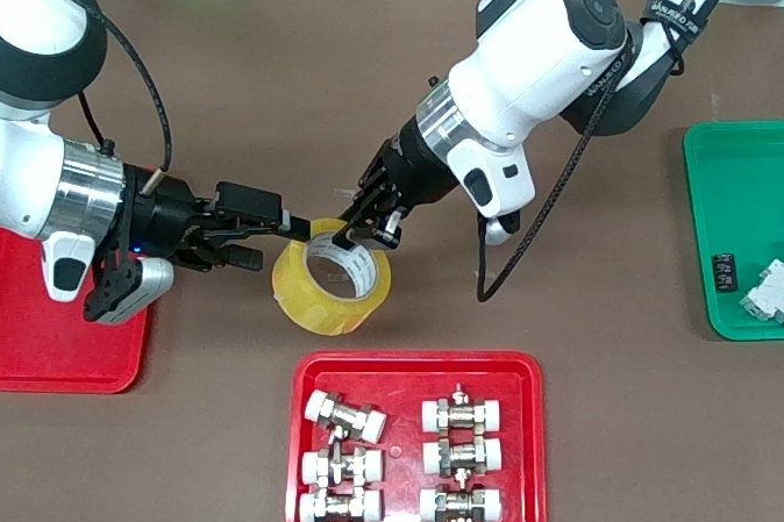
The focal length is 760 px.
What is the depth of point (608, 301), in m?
1.09
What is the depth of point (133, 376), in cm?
103.8
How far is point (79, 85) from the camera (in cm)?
54.6
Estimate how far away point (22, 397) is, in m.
1.04
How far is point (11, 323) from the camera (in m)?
1.08
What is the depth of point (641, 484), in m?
1.01
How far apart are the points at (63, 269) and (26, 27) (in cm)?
20.7
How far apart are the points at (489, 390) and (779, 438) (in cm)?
39.8
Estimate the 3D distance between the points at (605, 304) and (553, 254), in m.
0.10
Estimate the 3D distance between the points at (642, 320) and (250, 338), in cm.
55.9
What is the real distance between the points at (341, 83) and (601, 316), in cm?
54.6
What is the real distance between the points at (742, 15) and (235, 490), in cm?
106.9
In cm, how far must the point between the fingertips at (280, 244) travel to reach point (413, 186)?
16.8
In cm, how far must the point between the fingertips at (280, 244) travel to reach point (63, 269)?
20.8
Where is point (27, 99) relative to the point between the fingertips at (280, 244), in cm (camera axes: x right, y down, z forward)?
-12.7, -10.1, -23.7
